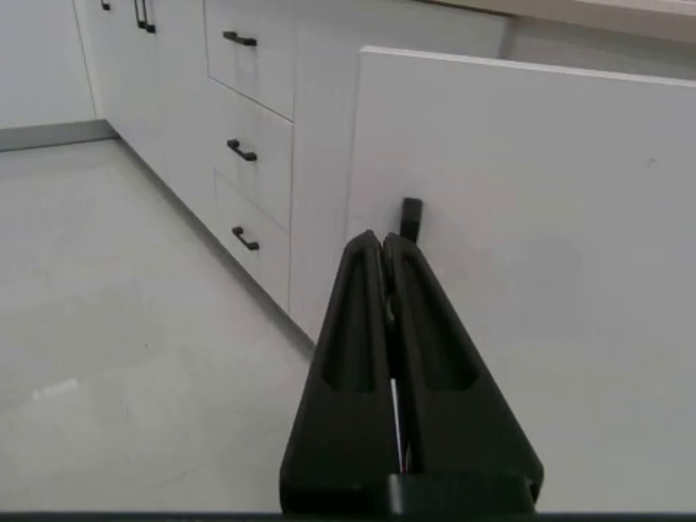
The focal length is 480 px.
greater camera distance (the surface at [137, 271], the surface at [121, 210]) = surface at [121, 210]
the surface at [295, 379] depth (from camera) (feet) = 3.4
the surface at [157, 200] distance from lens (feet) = 5.4
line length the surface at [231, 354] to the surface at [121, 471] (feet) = 1.1
